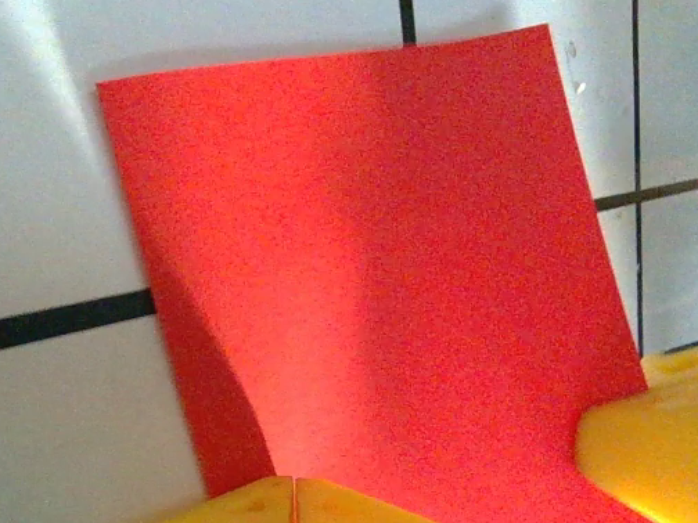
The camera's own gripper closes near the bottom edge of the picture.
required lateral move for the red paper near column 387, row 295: Right.
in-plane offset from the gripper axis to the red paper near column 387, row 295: Right 1.8 cm, up 2.8 cm.
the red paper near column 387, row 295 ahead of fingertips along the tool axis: 2.4 cm.
